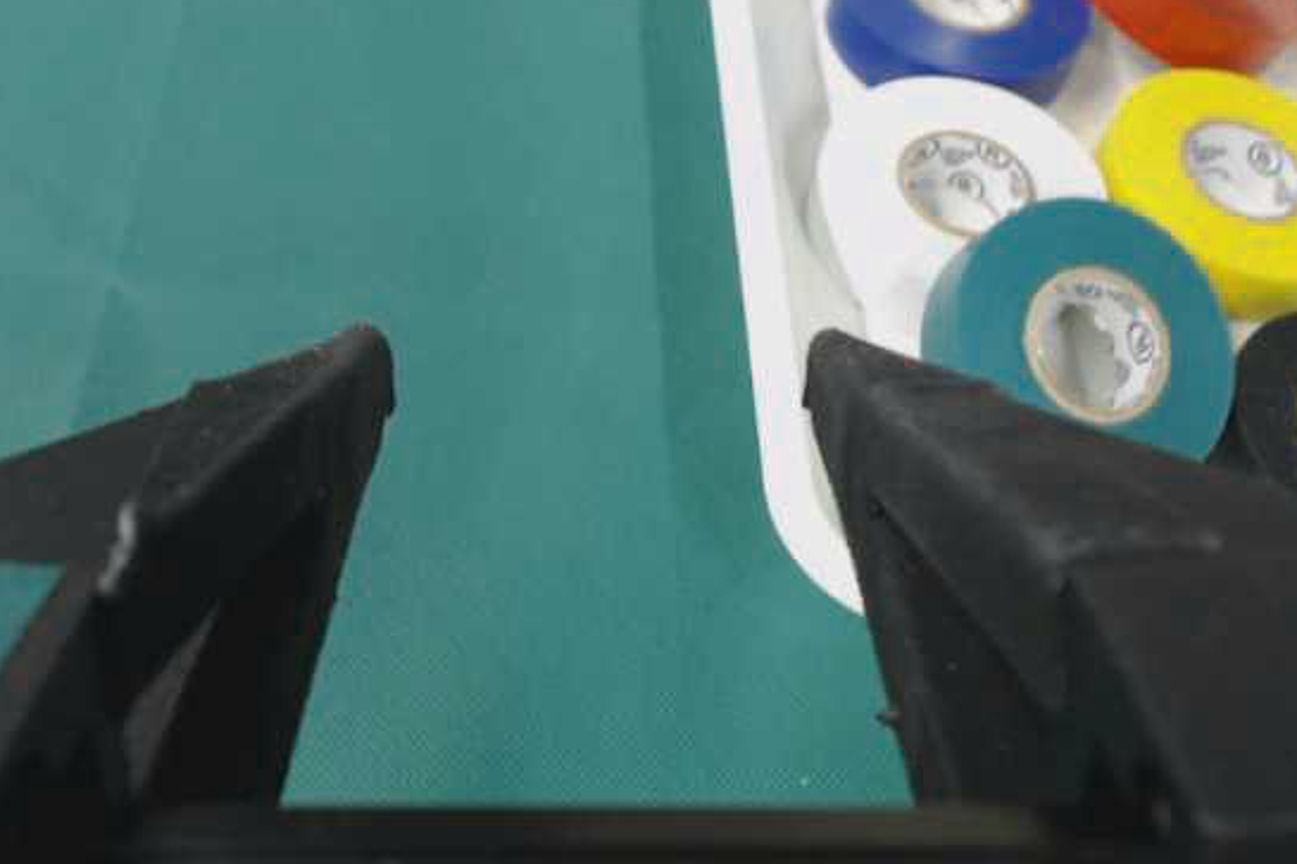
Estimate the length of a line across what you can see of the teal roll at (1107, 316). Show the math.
Physical span ≈ 7.0 cm
Endpoints: (949, 261), (1232, 360)
Span in the image = √((1232 − 949)² + (360 − 261)²) = 300 px
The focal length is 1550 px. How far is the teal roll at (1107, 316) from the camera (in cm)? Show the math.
Depth = focal length × physical span ÷ span in the image = 1550 × 7.0 ÷ 300 = 36.2 cm
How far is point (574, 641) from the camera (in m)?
0.328
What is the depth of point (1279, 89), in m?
0.466
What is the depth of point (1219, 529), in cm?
9.4
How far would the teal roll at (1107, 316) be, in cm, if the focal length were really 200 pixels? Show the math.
Depth = focal length × physical span ÷ span in the image = 200 × 7.0 ÷ 300 = 4.7 cm
